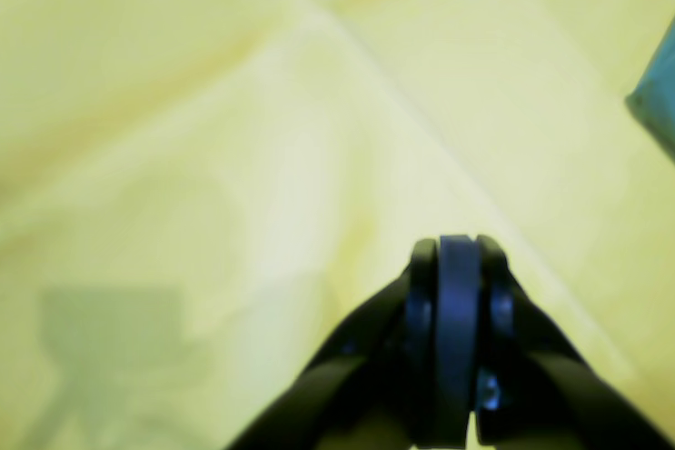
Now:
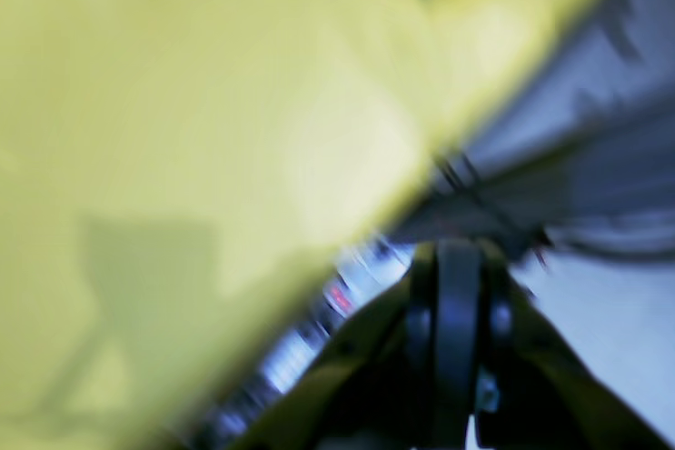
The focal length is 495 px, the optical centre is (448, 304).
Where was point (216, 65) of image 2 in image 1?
out of view
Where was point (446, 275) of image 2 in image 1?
on the gripper
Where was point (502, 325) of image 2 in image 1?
on the gripper
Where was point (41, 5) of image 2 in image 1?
out of view
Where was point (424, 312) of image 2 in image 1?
on the gripper
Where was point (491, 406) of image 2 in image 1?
on the gripper
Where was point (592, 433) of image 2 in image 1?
on the gripper
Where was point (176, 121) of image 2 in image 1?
out of view
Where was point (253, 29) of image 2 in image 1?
out of view
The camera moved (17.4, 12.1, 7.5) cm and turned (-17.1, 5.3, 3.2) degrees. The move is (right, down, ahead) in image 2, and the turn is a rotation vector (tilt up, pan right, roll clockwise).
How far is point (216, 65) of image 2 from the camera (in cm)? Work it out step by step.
Match in image 1: out of view, so can't triangulate
Estimated depth ≈ 19.5 cm
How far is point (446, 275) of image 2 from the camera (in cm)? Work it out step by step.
Match in image 1: it moves with the camera, so can't triangulate
Estimated depth ≈ 9.9 cm
